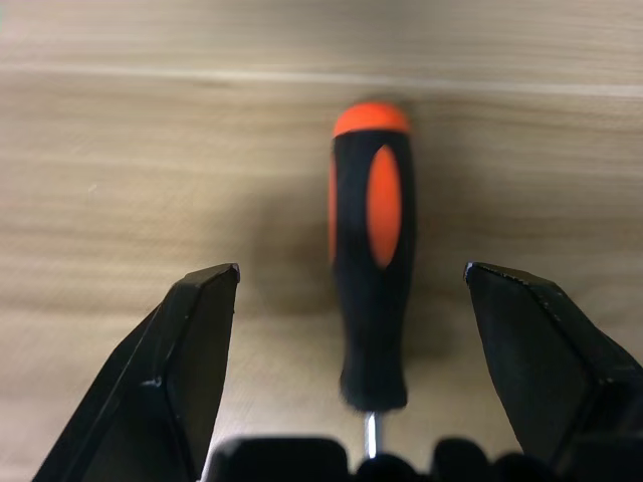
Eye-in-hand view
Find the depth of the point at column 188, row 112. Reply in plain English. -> The distance from the camera to the point at column 188, row 112 is 131 millimeters.
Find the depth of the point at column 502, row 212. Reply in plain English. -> The distance from the camera to the point at column 502, row 212 is 126 millimeters.
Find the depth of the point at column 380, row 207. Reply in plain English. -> The distance from the camera to the point at column 380, row 207 is 105 millimeters.
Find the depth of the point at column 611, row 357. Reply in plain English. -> The distance from the camera to the point at column 611, row 357 is 63 millimeters.
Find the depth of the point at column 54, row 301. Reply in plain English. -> The distance from the camera to the point at column 54, row 301 is 124 millimeters.
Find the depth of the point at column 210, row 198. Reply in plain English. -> The distance from the camera to the point at column 210, row 198 is 127 millimeters.
